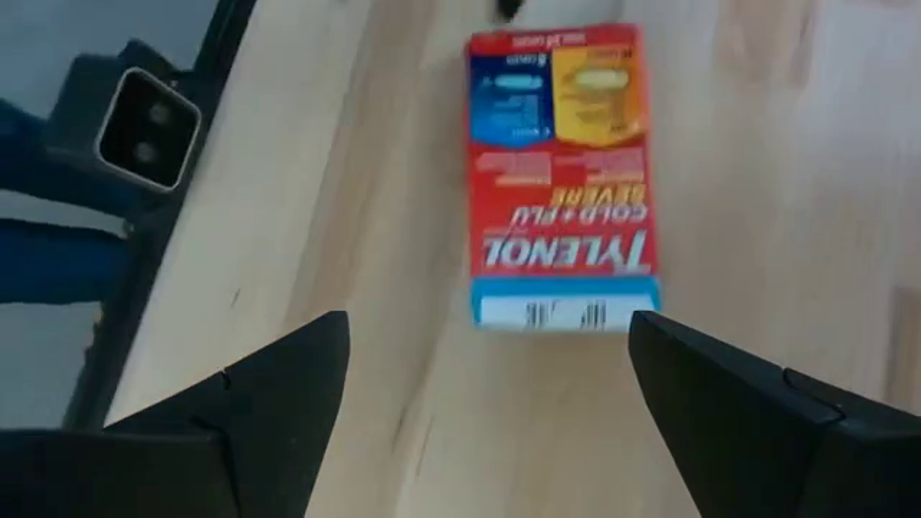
| box (x, y) | [561, 179] |
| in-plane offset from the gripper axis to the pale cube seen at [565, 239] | not in the image |
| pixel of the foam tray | no foam tray in view |
